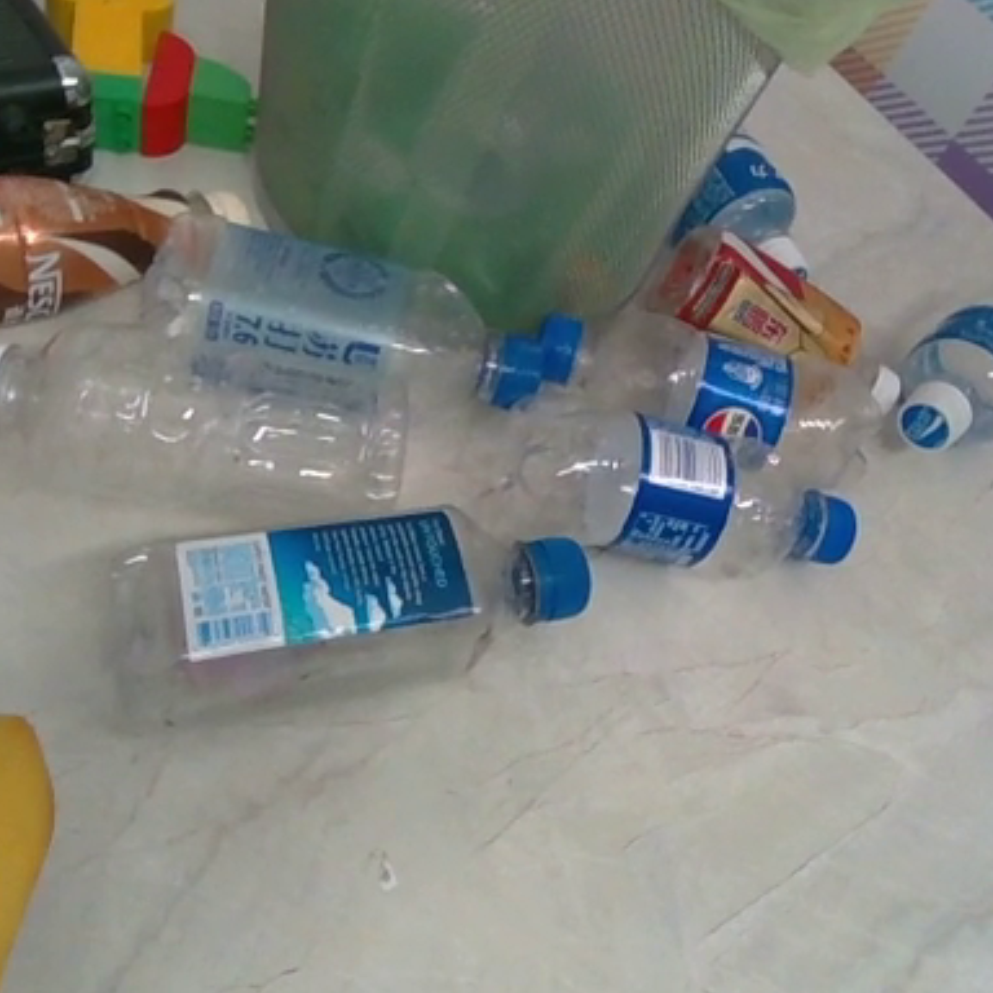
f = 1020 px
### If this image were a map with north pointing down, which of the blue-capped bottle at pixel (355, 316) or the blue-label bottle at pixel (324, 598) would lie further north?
The blue-label bottle

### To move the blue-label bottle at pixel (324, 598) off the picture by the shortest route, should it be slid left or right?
Left

